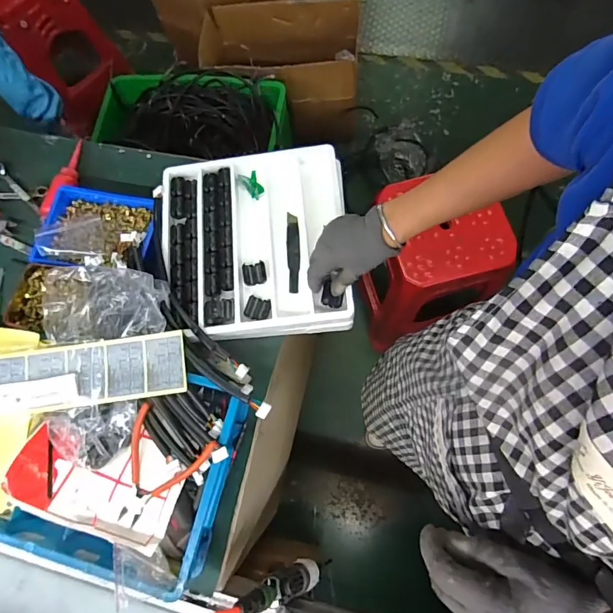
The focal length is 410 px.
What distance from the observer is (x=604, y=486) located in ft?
0.747

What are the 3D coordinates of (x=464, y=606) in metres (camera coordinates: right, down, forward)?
(0.126, 0.239, 0.326)

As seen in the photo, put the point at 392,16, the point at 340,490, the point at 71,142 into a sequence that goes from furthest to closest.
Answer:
the point at 392,16 → the point at 340,490 → the point at 71,142

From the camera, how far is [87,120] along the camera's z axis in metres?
1.693

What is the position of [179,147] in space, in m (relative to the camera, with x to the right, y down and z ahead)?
(-0.399, -0.502, 1.292)

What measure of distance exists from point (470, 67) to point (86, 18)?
1550mm

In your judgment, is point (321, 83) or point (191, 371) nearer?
point (191, 371)

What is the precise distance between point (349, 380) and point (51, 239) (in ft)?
3.069

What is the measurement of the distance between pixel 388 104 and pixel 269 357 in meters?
1.492

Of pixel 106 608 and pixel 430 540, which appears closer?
pixel 430 540

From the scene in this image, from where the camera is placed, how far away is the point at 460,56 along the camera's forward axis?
6.015ft

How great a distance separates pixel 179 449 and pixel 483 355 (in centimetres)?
43.0

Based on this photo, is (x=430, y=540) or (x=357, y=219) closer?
(x=430, y=540)

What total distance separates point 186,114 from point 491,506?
1.319 meters

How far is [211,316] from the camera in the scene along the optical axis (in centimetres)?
61.4

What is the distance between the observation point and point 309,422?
132.3 cm

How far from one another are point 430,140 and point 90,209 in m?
1.397

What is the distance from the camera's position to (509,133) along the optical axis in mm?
444

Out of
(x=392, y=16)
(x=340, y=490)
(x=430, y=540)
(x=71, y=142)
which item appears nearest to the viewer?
(x=430, y=540)

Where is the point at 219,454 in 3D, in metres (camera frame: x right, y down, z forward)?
(-0.115, 0.198, 0.546)

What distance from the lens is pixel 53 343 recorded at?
1.944ft

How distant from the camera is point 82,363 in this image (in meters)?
0.568

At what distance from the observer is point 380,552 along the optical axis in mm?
1232
